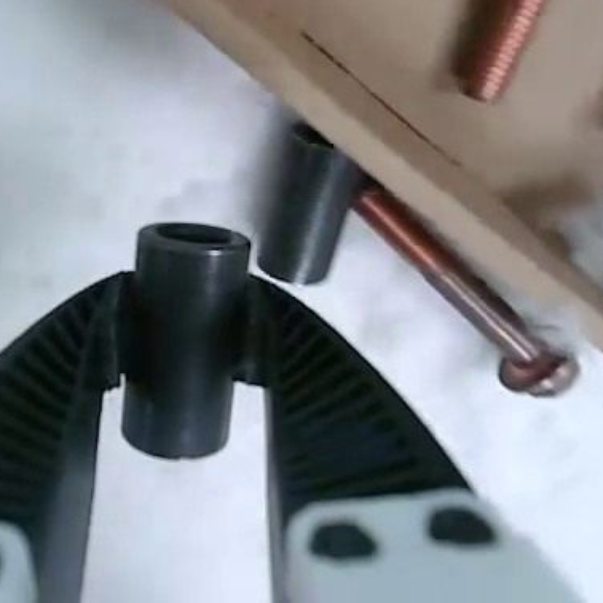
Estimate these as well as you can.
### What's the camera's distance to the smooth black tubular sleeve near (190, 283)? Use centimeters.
11.8 cm.

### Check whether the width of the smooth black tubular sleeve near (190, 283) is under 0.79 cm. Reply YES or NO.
NO.

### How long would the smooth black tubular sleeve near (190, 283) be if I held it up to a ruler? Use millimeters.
41 mm.

